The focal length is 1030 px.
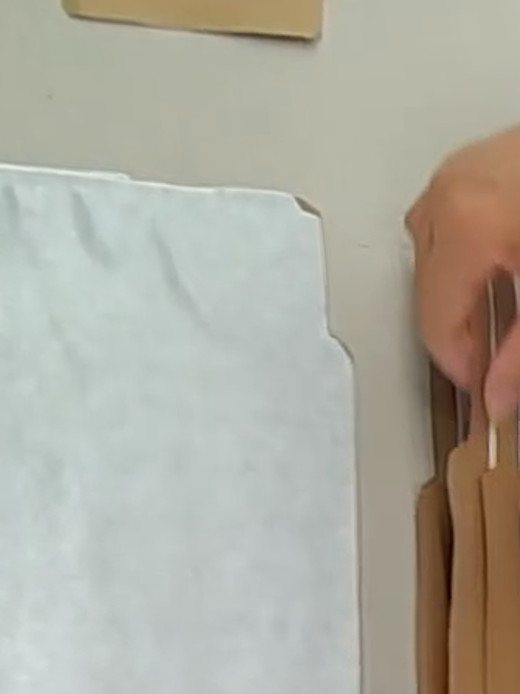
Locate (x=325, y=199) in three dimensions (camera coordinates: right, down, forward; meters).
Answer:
(0.029, -0.066, 0.461)

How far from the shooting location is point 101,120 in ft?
1.55

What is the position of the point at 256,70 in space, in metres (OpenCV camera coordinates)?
(-0.001, -0.131, 0.488)

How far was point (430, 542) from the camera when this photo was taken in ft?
1.29

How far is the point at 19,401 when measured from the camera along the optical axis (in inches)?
15.97

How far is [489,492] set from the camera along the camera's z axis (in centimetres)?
37.4

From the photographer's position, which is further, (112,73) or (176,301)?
(112,73)

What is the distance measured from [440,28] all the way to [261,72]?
0.308 ft

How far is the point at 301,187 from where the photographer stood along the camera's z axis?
461 mm

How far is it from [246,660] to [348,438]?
9.4cm

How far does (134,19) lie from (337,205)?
13.7 centimetres

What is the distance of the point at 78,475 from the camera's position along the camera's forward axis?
39.6 cm

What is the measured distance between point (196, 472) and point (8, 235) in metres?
0.13

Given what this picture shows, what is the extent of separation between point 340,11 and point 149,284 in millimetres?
177

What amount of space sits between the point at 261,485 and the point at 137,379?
0.213 feet

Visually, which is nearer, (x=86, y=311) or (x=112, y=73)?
(x=86, y=311)

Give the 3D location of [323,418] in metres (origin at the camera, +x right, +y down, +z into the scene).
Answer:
(0.026, 0.028, 0.412)

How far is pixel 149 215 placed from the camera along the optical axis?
17.53 inches

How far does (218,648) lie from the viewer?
1.224 ft

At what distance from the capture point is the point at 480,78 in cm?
49.7
